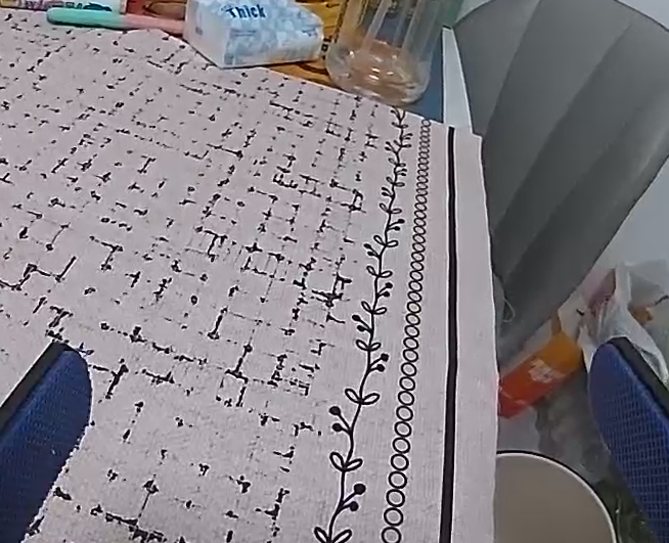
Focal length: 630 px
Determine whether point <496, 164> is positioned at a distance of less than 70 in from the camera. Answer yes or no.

Yes

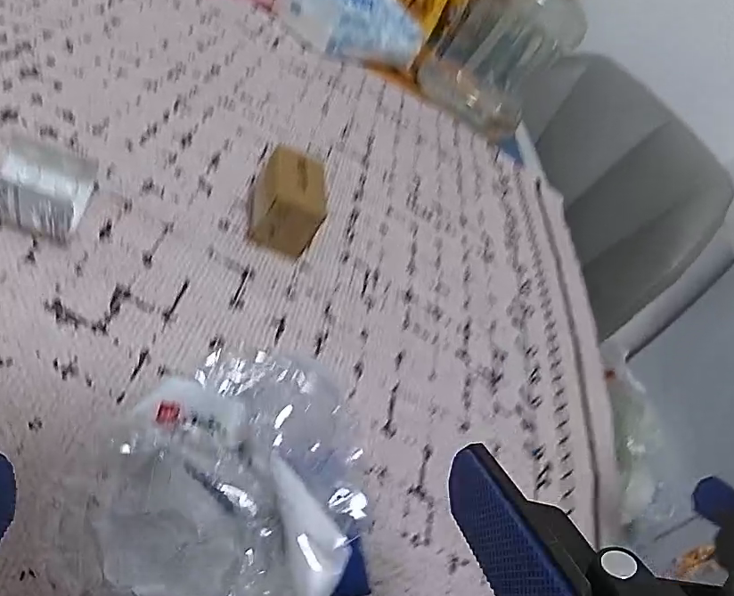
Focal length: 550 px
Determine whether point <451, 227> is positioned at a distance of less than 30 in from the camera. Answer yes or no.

Yes

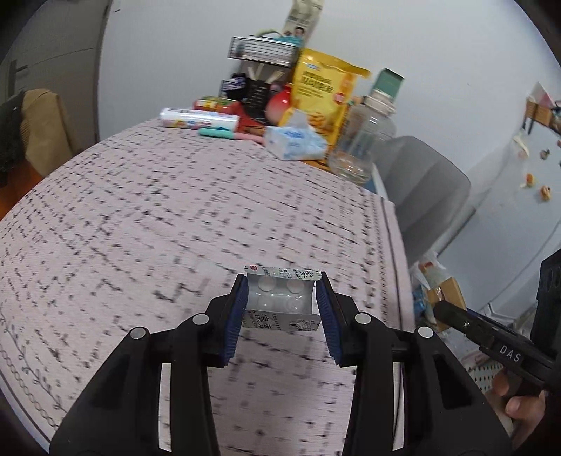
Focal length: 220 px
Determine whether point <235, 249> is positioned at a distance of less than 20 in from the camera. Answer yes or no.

Yes

